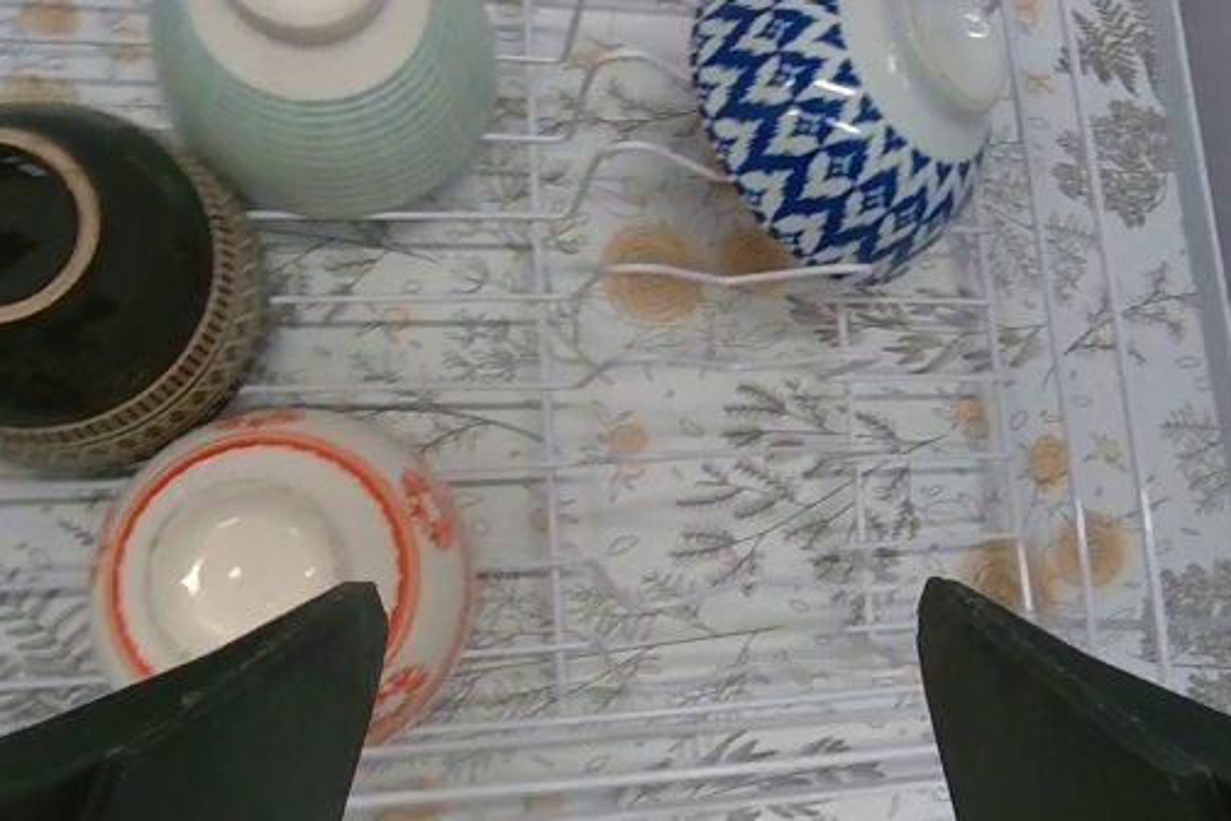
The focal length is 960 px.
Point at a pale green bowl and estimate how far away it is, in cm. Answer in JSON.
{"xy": [377, 150], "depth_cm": 29.5}
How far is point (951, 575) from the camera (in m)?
0.365
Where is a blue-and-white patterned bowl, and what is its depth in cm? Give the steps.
Position in the image: (848, 64)
Edge pixels: (692, 62), (982, 149)
Span in the image = sqrt((982 - 692)**2 + (149 - 62)**2) = 303 px
Real span ~ 9.4 cm
Distance = focal length * real span / span in the image = 960 * 9.4 / 303 = 29.8 cm
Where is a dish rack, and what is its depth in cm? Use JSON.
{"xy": [714, 467], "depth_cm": 35.5}
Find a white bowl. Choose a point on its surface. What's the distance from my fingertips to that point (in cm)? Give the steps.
Where the fingertips would meet: pixel (649, 603), depth ~ 14.9 cm
White bowl: pixel (269, 507), depth ~ 24.6 cm
Ahead = object depth - fingertip depth = 24.6 - 14.9 = 9.7 cm
Right of the fingertips ~ -9.9 cm
Down from the fingertips ~ -1.2 cm
Total distance = sqrt(ahead**2 + right**2 + down**2) = sqrt(9.7**2 + (-9.9)**2 + (-1.2)**2) = 13.9 cm
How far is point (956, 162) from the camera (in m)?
0.295
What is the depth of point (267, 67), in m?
0.275
